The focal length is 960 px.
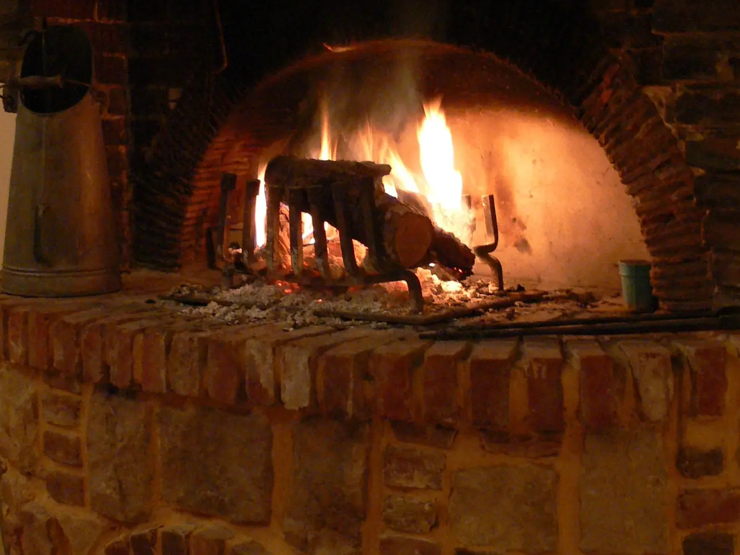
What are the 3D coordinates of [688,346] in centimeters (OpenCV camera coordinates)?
(62, 14, 186)

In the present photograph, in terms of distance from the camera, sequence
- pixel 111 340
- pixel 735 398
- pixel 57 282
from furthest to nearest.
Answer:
pixel 57 282
pixel 111 340
pixel 735 398

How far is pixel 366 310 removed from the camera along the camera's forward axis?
7.77 ft

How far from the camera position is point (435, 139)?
9.71 ft

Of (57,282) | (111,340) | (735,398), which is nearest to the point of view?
(735,398)

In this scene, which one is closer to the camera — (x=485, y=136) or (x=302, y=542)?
(x=302, y=542)

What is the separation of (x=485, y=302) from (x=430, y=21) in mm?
788

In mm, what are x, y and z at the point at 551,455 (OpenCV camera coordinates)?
(358, 351, 1884)

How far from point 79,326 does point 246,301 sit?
0.42 meters

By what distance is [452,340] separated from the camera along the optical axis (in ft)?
6.65

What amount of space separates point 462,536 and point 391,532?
5.9 inches

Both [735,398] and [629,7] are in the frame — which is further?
[629,7]

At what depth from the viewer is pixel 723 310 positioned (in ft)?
6.63

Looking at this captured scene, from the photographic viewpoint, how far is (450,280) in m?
2.70

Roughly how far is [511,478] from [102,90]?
1.88 metres

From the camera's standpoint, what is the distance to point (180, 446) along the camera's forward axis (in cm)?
222

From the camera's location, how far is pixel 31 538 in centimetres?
256

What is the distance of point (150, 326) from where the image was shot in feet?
7.36

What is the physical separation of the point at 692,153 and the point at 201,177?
165cm

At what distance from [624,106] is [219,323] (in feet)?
3.71

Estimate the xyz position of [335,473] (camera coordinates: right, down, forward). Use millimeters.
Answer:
(-71, 411, 2031)

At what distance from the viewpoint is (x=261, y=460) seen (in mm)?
2126

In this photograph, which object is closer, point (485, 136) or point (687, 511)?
point (687, 511)
